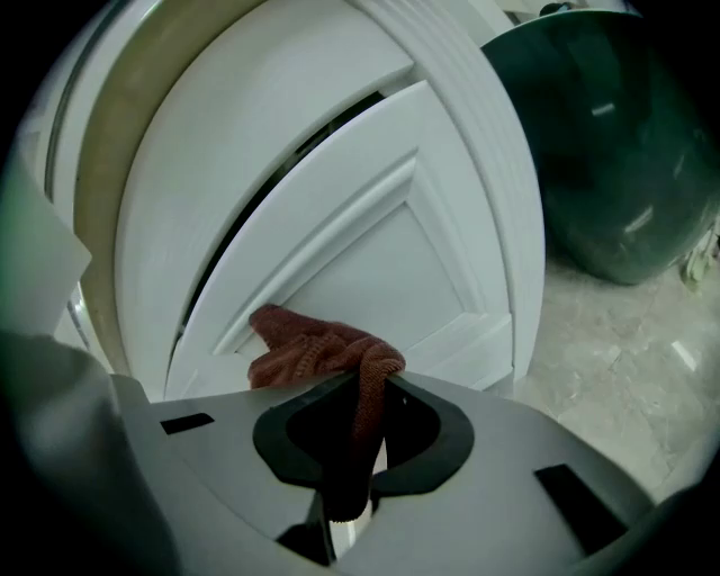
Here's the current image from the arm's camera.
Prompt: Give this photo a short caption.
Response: Gripper with a cloth by a white cabinet

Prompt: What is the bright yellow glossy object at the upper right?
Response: It's dark green, not yellow; it looks like a rounded, shiny object.

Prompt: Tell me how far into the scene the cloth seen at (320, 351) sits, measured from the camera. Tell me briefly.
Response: It's 102 millimeters away.

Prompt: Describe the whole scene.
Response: A grey and black gripper is at the bottom of a wide-angle view, with a reddish-brown cloth at its jaws. Behind the cloth is white panelled furniture with a dark gap above its lower panel. A glossy dark green rounded object stands to the right above a pale, shiny floor.

